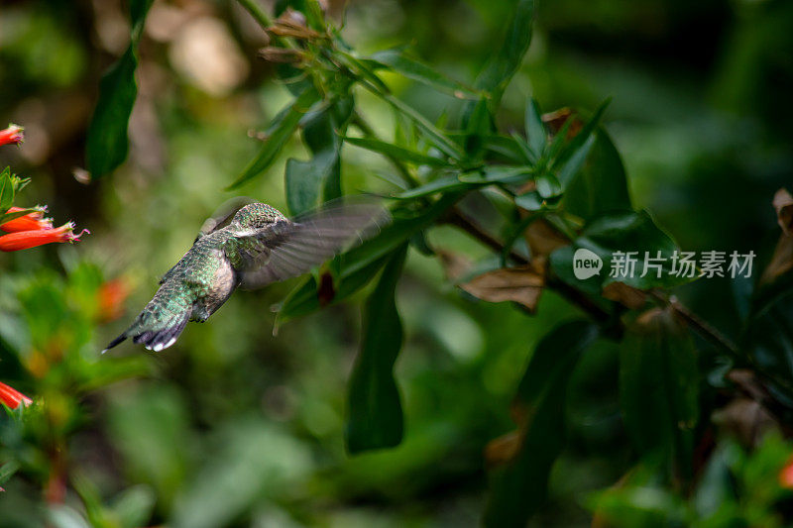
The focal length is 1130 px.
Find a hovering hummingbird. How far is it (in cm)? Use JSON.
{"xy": [247, 260], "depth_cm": 28.4}
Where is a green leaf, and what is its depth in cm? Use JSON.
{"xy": [377, 369], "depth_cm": 33.0}
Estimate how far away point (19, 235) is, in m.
0.252
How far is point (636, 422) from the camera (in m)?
0.316
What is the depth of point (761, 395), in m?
0.325
